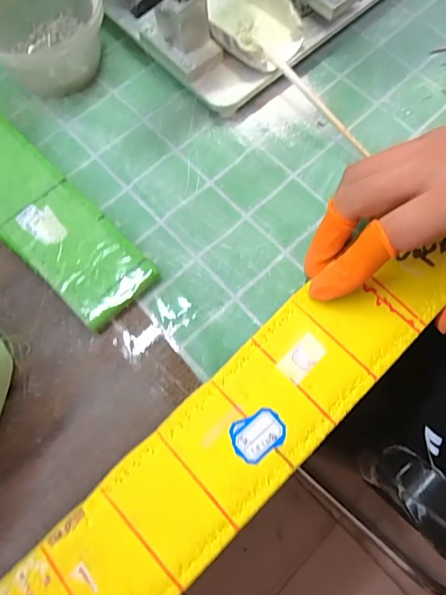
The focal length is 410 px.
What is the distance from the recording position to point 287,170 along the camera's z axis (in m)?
0.30

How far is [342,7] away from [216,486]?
0.34m

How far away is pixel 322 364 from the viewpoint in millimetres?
236

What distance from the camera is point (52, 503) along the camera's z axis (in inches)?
9.51

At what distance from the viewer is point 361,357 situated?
0.24 m

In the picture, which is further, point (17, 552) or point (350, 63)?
point (350, 63)

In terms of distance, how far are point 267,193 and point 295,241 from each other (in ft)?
0.14

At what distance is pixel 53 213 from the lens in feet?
0.92

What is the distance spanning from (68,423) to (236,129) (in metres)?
0.24

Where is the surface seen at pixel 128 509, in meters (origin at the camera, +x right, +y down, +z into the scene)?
(-0.049, 0.109, 0.219)

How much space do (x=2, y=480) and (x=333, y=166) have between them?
0.30m

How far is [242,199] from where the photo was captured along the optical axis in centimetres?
29.5

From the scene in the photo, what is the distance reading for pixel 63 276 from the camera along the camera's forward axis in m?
0.27

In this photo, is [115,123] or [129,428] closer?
[129,428]

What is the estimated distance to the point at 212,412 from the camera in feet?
0.75

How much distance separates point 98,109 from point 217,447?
264mm

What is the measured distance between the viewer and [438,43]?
1.086 feet

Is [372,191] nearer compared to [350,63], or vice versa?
[372,191]

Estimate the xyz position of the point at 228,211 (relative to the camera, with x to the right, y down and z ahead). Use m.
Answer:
(0.004, -0.062, 0.294)

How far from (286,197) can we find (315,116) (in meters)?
0.07

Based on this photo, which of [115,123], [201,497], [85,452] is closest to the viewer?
[201,497]

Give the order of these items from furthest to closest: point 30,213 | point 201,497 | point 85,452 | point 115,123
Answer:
point 115,123 > point 30,213 > point 85,452 > point 201,497

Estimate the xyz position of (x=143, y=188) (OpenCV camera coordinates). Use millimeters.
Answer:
(-57, -80, 299)
